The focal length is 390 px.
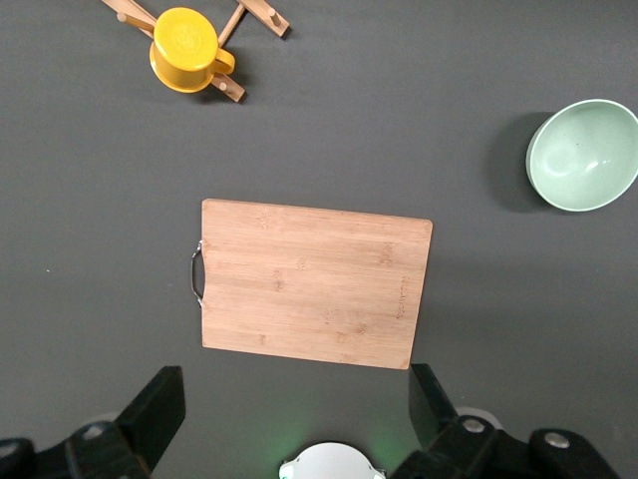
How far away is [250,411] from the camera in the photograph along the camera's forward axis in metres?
0.654

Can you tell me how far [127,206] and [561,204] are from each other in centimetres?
60.9

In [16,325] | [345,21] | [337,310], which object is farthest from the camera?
[16,325]

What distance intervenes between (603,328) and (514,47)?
431mm

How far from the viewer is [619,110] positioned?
46.0 cm

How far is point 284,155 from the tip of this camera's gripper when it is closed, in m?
0.426

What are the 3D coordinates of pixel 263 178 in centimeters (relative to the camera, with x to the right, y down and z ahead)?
(-8.4, -9.4, 55.4)

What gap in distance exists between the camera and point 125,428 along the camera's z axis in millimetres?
113

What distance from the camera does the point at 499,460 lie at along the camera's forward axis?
0.323ft

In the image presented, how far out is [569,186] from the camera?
0.517 m

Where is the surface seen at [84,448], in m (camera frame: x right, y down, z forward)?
(-0.061, 0.052, 0.098)

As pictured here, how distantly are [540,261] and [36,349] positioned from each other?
824 millimetres

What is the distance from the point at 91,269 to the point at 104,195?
0.409ft

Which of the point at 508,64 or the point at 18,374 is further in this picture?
the point at 18,374

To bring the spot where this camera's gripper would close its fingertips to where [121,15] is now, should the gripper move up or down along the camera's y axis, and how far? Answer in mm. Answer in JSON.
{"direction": "up", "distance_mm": 293}

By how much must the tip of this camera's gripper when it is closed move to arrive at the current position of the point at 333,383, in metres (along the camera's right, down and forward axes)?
(0.029, 0.166, 0.466)

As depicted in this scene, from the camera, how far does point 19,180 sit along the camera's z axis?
576mm

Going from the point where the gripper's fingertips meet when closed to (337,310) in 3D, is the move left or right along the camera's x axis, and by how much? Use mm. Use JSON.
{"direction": "right", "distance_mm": 34}

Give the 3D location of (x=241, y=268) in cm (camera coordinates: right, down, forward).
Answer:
(-12.0, 3.8, 57.9)

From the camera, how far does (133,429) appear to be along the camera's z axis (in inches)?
4.48

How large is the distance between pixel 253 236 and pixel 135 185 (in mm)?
192

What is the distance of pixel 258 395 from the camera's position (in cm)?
64.5

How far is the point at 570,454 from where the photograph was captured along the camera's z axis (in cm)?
9.1

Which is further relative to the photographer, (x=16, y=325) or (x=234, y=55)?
(x=16, y=325)

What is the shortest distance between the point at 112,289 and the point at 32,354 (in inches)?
7.87

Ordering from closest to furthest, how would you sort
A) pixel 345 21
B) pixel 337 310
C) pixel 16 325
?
pixel 345 21 → pixel 337 310 → pixel 16 325

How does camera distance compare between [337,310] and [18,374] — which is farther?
[18,374]
